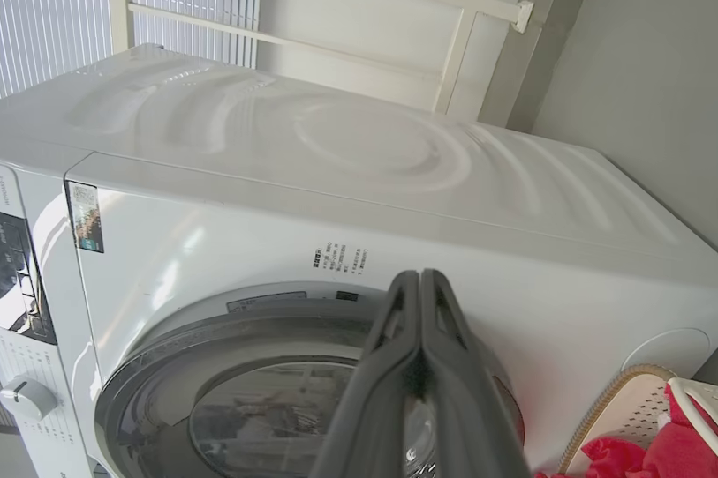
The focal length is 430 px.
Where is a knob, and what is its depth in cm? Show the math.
Pixel: (28, 399)
Edge pixels: (10, 381), (45, 415)
Size in pixels = √((45 - 10)² + (415 - 381)²) = 49 px
Physical size ≈ 5.3 cm
Depth = focal length × physical size / size in pixels = 430 × 5.3 / 49 = 46.5 cm
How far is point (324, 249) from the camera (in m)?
0.398
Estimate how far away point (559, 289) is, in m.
0.427
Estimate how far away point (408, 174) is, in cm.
47.2
